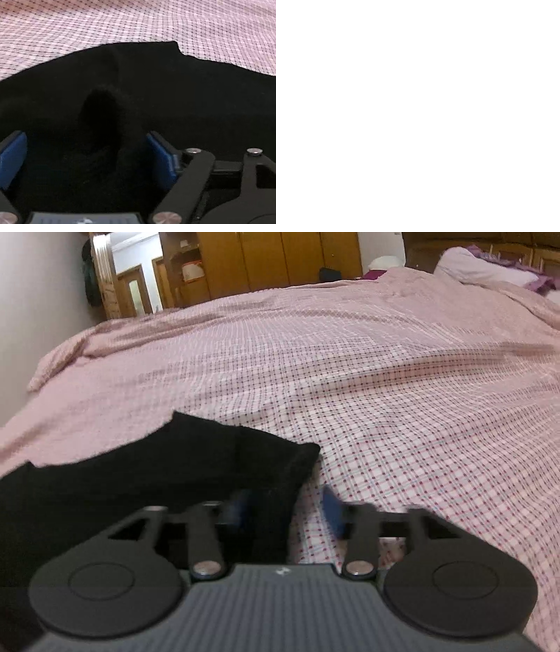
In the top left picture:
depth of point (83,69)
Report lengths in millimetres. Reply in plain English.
Measured from the camera, point (83,69) is 218 mm away.
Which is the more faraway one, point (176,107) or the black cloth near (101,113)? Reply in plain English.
Between point (176,107) and the black cloth near (101,113), the object deeper in the scene is point (176,107).
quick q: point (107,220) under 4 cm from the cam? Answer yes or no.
no
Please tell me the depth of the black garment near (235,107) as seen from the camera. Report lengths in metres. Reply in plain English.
Relative to the camera, the black garment near (235,107) sits at a depth of 0.223 m.
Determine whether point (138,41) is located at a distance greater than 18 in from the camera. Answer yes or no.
no
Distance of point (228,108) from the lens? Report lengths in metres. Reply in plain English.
Relative to the camera, point (228,108) sits at a depth of 0.220 m.
